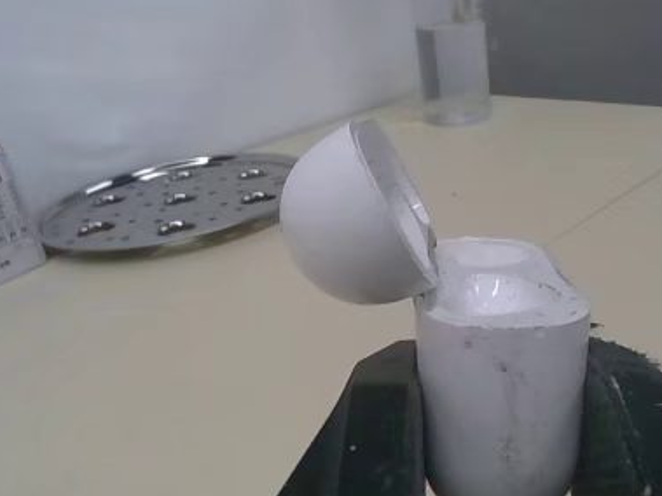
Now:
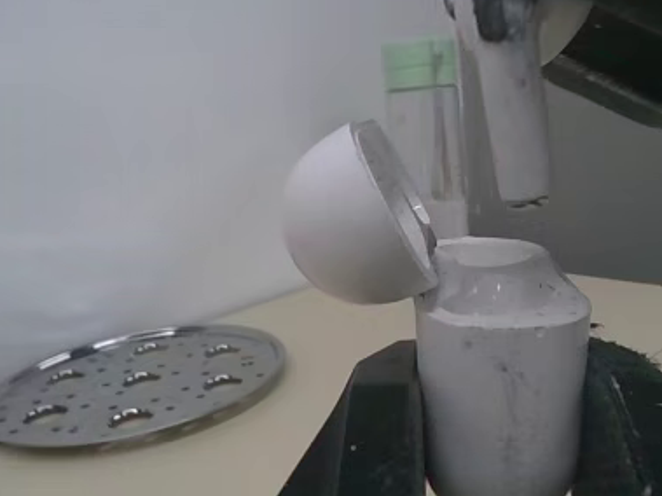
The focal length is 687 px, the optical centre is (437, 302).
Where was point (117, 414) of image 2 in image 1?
[164, 226]
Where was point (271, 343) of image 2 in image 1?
hidden
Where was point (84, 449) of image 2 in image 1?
[137, 255]
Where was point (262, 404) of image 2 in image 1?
hidden
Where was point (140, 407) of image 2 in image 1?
[184, 220]
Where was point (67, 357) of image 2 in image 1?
[109, 184]
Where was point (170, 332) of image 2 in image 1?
[202, 162]
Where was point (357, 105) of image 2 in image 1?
out of view
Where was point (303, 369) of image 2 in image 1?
hidden
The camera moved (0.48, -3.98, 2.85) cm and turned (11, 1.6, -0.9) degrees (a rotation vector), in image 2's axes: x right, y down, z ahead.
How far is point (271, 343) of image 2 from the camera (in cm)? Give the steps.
In image 1: hidden, so can't triangulate
Depth: about 57.3 cm
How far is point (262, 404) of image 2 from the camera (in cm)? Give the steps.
In image 1: hidden, so can't triangulate
Depth: about 47.7 cm
